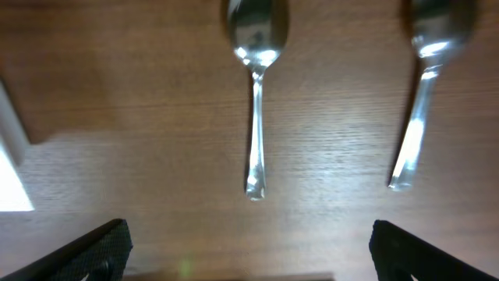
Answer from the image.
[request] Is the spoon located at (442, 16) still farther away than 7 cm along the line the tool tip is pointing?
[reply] yep
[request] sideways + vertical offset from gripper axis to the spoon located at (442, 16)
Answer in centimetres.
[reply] right: 13.2 and up: 7.6
